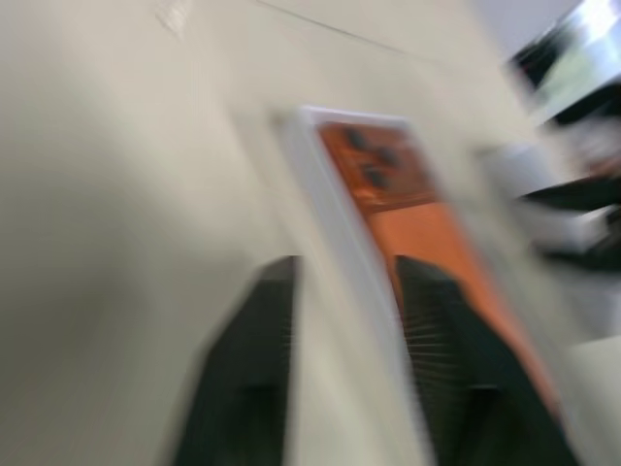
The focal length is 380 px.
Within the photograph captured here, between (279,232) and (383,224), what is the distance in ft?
0.160

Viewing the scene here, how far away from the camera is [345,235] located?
0.162 m

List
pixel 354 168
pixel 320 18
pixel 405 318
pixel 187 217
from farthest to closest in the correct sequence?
1. pixel 320 18
2. pixel 354 168
3. pixel 187 217
4. pixel 405 318

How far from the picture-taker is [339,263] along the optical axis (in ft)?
0.550

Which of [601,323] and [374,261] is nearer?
[374,261]

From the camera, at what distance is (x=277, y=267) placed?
0.096 meters

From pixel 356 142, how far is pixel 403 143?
4.4 centimetres

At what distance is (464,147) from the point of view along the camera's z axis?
1.095 ft

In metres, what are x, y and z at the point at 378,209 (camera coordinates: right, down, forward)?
(0.031, -0.012, 0.177)

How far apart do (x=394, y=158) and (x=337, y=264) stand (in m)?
0.075

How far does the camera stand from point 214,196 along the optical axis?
5.64 inches

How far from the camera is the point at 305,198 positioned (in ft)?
0.577

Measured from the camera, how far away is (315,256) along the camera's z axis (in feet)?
0.531

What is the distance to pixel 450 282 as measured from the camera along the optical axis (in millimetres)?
85

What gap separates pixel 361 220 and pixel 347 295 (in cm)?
3.2

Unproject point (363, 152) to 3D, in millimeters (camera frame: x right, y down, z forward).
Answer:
(26, -41, 190)

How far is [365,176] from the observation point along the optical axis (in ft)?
0.597

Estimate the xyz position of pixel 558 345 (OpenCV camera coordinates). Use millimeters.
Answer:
(174, 78, 267)

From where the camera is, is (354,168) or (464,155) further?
(464,155)

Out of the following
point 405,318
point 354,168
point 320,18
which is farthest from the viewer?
point 320,18

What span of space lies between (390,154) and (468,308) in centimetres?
14.4

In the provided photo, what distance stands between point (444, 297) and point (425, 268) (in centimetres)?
1.6

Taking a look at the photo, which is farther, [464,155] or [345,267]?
[464,155]
